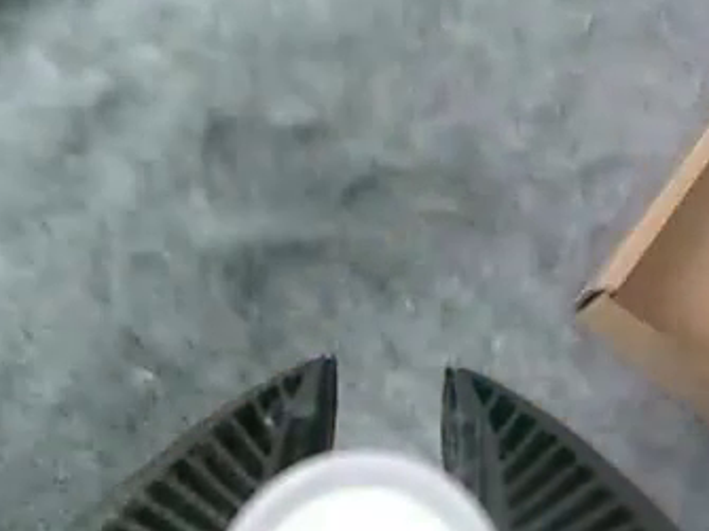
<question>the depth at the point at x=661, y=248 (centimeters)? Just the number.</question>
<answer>28.6</answer>
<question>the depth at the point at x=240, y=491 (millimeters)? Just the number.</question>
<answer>107</answer>
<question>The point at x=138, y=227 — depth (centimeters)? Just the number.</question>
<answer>29.9</answer>
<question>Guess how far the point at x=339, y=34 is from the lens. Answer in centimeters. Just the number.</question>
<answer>30.9</answer>
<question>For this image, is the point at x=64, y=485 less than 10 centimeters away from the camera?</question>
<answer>no</answer>
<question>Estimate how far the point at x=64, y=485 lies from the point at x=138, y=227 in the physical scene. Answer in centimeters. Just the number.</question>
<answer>7.7</answer>
